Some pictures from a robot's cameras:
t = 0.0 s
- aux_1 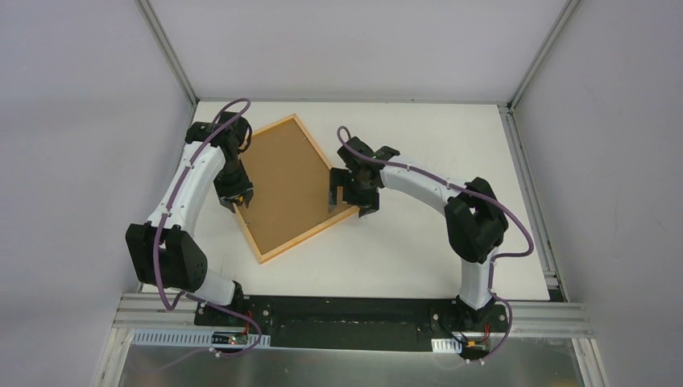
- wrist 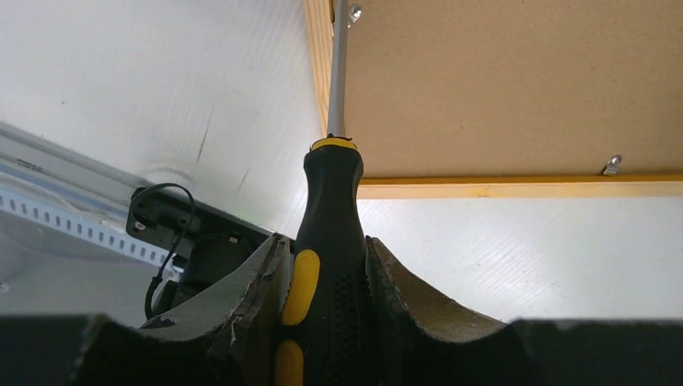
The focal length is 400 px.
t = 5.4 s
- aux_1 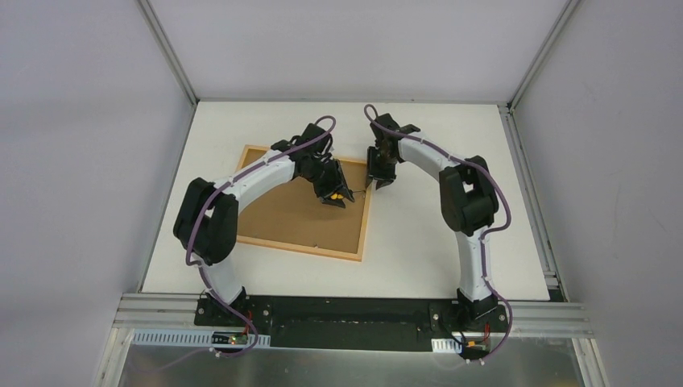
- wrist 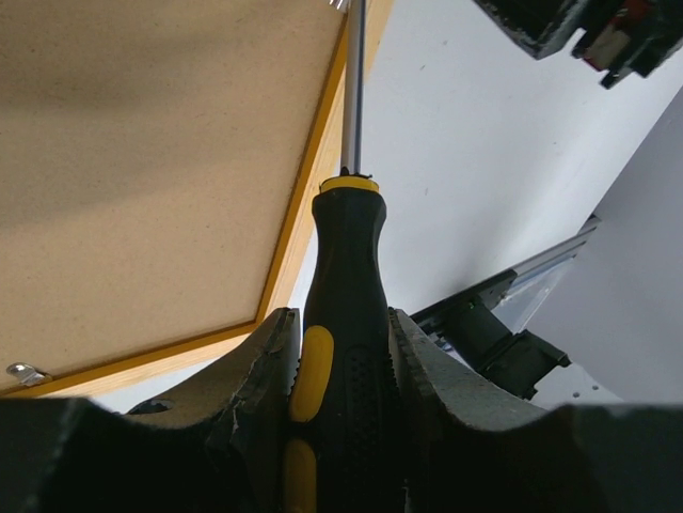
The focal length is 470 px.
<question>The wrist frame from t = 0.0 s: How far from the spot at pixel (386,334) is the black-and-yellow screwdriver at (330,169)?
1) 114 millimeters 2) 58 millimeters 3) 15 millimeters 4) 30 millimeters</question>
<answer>2) 58 millimeters</answer>
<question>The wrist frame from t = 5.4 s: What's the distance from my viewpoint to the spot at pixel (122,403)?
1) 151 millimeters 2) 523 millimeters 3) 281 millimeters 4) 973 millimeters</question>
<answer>3) 281 millimeters</answer>
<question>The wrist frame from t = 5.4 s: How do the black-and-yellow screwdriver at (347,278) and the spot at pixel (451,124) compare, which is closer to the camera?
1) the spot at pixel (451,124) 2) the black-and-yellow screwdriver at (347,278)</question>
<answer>2) the black-and-yellow screwdriver at (347,278)</answer>
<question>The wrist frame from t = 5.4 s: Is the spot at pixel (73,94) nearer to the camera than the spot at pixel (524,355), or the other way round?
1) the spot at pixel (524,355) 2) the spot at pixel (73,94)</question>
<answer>2) the spot at pixel (73,94)</answer>
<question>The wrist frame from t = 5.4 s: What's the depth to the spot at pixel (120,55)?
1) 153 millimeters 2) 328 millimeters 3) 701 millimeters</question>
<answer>1) 153 millimeters</answer>
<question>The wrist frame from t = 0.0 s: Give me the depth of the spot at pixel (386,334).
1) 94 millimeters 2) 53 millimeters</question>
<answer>1) 94 millimeters</answer>
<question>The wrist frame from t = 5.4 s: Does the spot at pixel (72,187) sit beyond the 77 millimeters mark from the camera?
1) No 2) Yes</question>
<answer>2) Yes</answer>
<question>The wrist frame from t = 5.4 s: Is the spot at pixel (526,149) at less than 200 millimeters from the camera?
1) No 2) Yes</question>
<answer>1) No</answer>
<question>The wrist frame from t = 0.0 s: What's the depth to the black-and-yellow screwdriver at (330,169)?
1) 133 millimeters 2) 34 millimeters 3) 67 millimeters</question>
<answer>1) 133 millimeters</answer>
